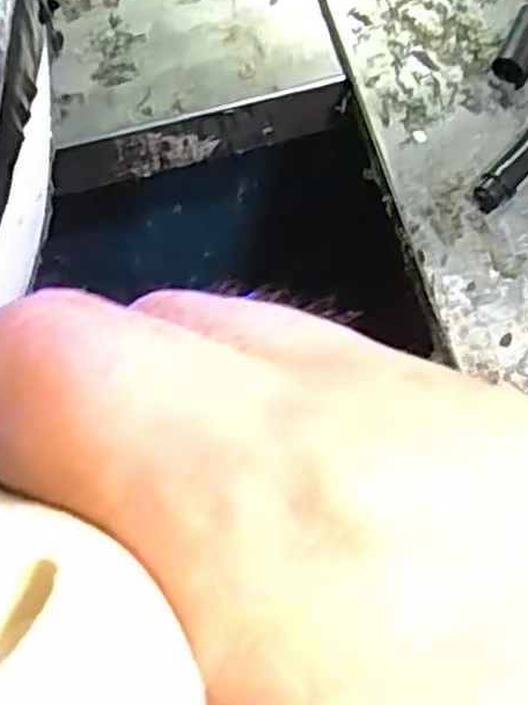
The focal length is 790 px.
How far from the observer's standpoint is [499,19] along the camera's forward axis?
0.382m

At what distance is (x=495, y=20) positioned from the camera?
0.383m

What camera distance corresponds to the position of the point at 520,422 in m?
0.079

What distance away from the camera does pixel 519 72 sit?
0.361 metres

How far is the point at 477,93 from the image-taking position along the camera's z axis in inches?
14.62

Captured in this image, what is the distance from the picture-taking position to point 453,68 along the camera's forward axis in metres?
0.376

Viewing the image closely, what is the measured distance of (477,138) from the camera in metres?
0.363

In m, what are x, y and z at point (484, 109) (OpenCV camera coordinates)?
(0.106, -0.117, 0.369)

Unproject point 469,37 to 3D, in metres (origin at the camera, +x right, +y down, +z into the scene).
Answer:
(0.102, -0.156, 0.381)

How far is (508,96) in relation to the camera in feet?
1.212

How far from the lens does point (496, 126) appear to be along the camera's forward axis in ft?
1.197
